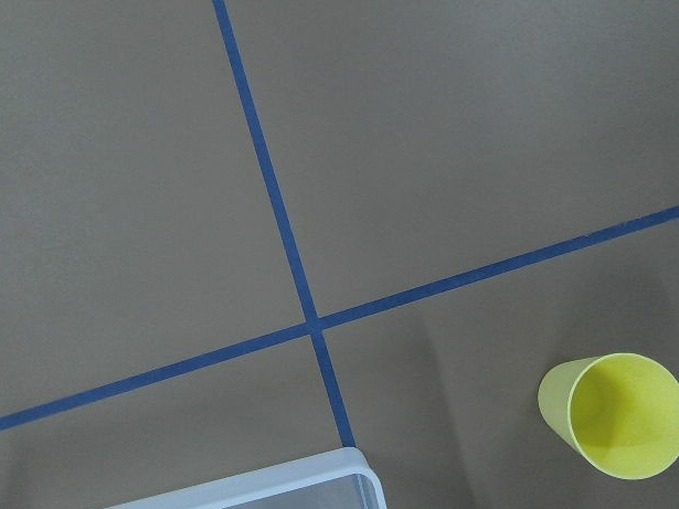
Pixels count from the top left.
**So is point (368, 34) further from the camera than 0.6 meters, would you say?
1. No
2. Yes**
1

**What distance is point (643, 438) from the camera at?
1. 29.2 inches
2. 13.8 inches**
2

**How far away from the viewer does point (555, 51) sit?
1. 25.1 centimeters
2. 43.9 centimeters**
2

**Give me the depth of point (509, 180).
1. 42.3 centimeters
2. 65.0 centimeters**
1

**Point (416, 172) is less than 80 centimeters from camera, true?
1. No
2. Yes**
2

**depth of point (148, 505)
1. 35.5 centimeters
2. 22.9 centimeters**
1

